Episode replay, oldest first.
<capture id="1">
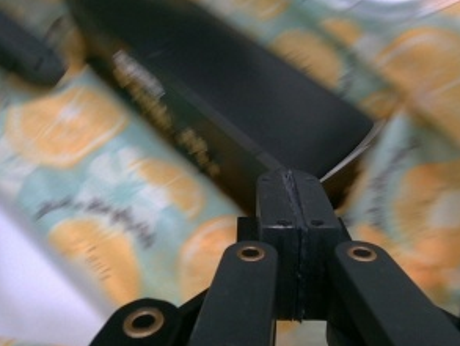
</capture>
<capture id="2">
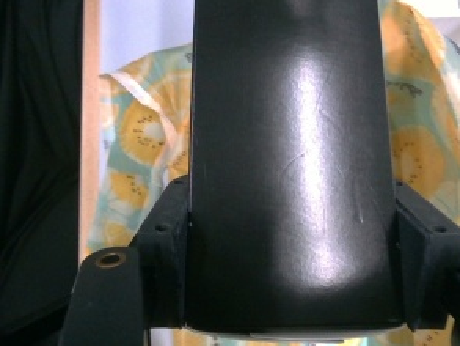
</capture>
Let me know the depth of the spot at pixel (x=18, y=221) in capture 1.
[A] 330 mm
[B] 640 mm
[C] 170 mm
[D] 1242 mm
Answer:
[C] 170 mm
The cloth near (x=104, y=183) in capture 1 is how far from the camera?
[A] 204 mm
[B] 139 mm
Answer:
[B] 139 mm
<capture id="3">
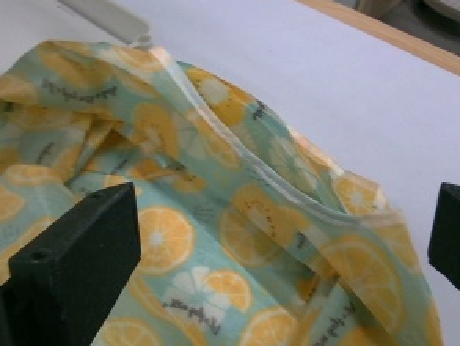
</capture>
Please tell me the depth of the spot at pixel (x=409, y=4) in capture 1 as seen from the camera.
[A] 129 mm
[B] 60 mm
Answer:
[A] 129 mm
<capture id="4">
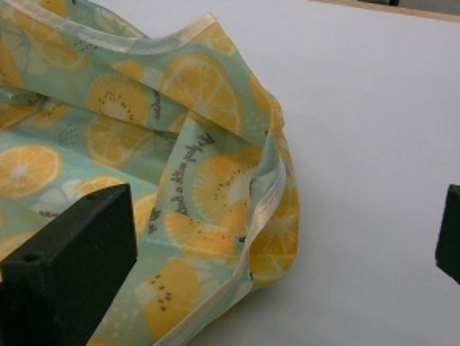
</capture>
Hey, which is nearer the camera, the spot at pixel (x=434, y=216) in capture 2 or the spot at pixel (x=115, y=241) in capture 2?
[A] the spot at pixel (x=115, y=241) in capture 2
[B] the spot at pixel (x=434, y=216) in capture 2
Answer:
[B] the spot at pixel (x=434, y=216) in capture 2
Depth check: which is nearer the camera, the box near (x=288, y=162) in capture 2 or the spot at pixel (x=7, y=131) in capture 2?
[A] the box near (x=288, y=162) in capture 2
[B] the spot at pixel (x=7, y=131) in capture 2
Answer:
[A] the box near (x=288, y=162) in capture 2
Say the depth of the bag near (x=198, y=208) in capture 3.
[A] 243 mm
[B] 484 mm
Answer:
[A] 243 mm
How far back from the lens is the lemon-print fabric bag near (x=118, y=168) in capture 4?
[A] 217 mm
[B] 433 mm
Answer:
[A] 217 mm
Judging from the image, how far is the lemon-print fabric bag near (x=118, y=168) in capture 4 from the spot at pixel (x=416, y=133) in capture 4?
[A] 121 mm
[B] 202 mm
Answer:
[B] 202 mm
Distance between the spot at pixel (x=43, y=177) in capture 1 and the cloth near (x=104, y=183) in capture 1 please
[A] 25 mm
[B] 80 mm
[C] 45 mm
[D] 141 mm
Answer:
[A] 25 mm
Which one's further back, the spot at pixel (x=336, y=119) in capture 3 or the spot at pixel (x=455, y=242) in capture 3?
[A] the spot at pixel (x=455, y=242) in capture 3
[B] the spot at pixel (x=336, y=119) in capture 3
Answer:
[B] the spot at pixel (x=336, y=119) in capture 3
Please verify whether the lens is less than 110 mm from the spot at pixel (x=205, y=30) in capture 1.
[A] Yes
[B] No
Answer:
[B] No
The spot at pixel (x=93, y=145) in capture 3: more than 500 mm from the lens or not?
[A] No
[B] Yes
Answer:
[A] No
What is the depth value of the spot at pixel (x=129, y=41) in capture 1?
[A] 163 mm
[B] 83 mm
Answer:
[A] 163 mm
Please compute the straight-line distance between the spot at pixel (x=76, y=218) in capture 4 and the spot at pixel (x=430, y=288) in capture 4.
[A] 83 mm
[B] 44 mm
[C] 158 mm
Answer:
[C] 158 mm
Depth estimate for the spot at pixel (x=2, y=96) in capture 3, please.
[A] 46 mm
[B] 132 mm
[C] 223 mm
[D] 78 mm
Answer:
[C] 223 mm
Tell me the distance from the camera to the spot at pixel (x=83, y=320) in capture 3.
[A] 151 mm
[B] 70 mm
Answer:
[B] 70 mm
